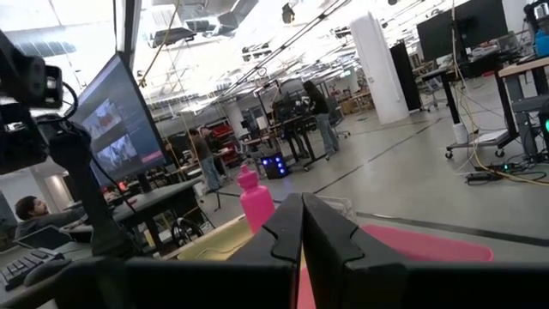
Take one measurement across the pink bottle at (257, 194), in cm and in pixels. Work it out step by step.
Real span ≈ 7.2 cm
Edges: (240, 202), (268, 191)
Apparent span = sqrt((268 - 240)^2 + (202 - 191)^2) = 30 px
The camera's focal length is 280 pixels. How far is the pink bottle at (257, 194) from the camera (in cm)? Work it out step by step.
Depth = focal length * real span / apparent span = 280 * 7.2 / 30 = 67.2 cm
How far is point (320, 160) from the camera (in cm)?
544.5
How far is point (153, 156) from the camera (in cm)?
106.3
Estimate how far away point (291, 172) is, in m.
5.488
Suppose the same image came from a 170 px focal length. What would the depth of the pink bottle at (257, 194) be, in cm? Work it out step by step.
Depth = focal length * real span / apparent span = 170 * 7.2 / 30 = 40.8 cm
